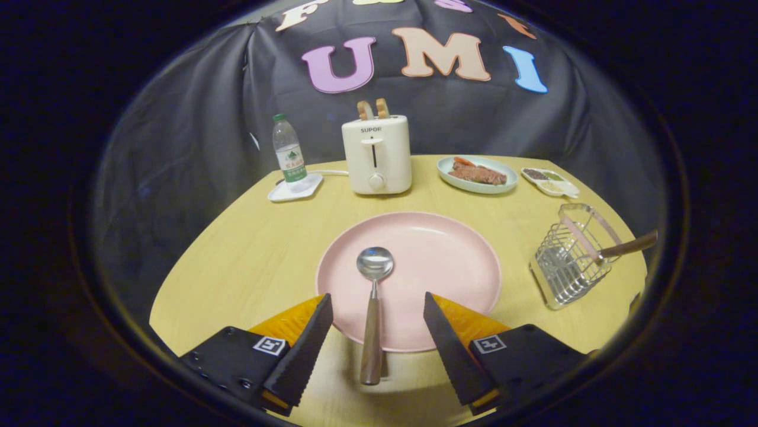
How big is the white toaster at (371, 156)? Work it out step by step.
Actual span ≈ 12.2 cm
Edges: (346, 160), (410, 152)
Span in the image = sqrt((410 - 346)^2 + (160 - 152)^2) = 64 px
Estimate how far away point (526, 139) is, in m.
0.56
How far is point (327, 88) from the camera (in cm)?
54.4
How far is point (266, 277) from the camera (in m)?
0.23
